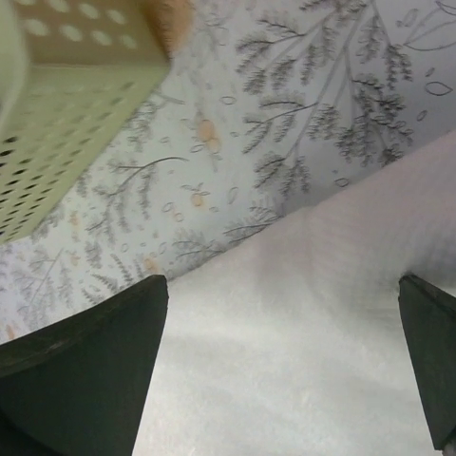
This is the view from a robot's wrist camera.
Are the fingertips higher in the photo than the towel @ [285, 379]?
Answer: yes
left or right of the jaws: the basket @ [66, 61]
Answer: left
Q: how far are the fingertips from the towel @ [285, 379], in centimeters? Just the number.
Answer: 10.3
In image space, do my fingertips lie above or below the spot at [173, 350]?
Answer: above
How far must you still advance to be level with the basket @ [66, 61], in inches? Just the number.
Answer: 3.4
